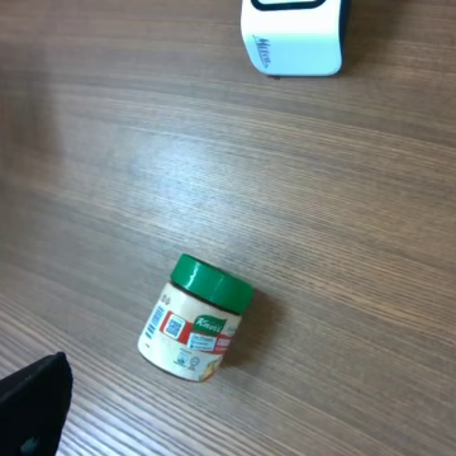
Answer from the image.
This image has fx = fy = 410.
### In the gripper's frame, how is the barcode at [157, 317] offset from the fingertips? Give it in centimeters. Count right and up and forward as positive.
(-8.3, -11.8, 17.9)

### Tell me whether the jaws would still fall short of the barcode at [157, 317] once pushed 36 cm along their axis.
no

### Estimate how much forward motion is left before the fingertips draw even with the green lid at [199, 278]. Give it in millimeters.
187

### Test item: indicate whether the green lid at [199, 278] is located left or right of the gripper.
left

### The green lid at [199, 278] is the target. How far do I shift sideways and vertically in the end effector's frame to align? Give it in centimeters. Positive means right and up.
(-5.1, -8.9)

